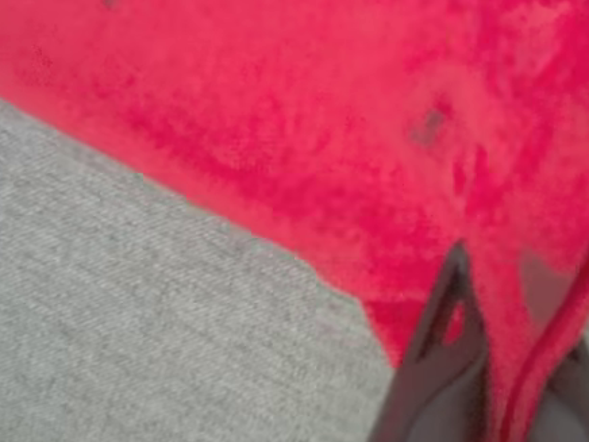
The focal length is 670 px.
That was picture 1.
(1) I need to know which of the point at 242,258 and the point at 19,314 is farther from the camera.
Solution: point at 19,314
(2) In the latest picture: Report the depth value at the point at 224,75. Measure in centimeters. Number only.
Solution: 14.3
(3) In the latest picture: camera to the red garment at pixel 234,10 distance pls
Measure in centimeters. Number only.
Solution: 14.1
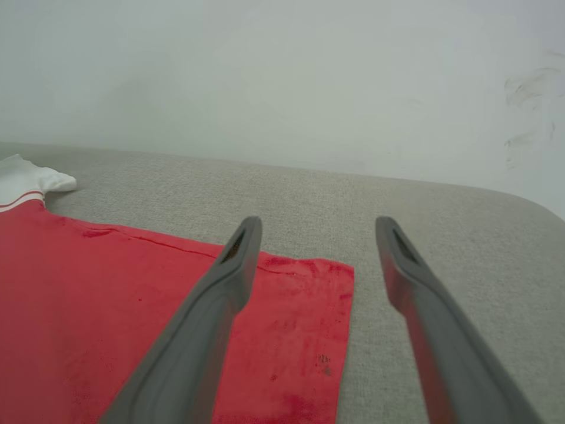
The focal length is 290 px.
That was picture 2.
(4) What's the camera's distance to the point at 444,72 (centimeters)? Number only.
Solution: 44.0
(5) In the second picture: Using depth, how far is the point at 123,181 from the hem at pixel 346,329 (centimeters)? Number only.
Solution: 29.8
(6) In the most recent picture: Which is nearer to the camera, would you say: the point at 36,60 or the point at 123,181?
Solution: point at 123,181
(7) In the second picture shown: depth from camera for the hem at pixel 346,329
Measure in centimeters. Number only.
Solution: 18.7
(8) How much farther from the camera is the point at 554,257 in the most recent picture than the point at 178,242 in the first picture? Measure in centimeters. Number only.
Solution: 9.7
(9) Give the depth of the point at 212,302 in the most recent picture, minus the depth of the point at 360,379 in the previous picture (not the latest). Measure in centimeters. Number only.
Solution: -6.5
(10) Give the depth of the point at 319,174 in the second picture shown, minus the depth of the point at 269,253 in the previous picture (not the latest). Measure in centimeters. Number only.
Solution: 23.9
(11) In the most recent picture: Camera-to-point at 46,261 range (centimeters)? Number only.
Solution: 23.8
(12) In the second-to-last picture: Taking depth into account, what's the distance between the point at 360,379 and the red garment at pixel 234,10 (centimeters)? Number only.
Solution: 8.0
